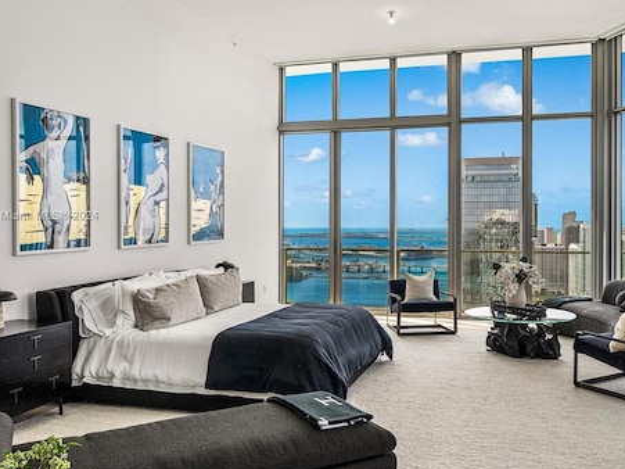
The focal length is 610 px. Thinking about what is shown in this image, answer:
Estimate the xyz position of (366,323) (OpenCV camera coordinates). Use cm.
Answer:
(48, 78, 529)

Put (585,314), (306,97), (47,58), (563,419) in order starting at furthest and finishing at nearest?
(306,97) → (585,314) → (47,58) → (563,419)

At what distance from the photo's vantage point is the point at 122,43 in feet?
17.8

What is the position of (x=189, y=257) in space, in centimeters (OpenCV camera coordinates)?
(-128, 24, 650)

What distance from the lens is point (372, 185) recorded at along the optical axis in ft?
27.5

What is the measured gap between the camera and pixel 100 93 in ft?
17.0

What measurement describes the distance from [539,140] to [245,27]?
3.92 m

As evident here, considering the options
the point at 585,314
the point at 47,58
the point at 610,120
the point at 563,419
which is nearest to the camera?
the point at 563,419

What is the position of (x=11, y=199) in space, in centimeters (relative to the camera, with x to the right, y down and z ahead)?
(-205, -25, 435)

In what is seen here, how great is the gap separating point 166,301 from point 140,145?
168 centimetres

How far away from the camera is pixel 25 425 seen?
4.11m

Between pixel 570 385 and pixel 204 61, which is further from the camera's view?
pixel 204 61

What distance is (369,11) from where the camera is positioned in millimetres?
6372

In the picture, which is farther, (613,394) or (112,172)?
(112,172)

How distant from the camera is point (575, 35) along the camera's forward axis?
7.07 m

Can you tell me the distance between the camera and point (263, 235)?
8357 millimetres

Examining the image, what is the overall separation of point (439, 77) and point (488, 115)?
33.3 inches

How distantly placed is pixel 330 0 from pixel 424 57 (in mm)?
2370

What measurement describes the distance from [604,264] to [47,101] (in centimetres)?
630

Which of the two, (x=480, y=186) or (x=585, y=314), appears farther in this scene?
(x=480, y=186)

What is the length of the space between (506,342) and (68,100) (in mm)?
4451

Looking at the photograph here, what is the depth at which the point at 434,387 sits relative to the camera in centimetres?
475

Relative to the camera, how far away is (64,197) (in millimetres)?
4795
